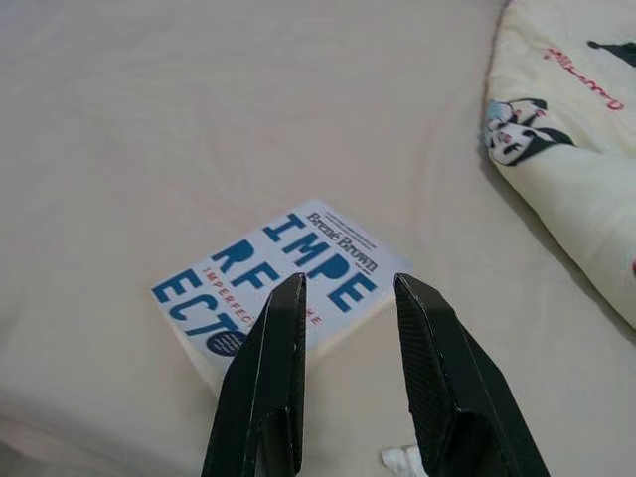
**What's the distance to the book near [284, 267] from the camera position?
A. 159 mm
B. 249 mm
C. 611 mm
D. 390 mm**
D

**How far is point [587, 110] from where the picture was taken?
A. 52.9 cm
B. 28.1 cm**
A

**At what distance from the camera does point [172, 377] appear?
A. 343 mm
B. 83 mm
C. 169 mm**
A

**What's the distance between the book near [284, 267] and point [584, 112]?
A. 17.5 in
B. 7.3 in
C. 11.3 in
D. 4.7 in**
A

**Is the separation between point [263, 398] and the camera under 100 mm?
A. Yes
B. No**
A

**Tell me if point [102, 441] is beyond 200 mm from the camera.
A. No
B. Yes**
B

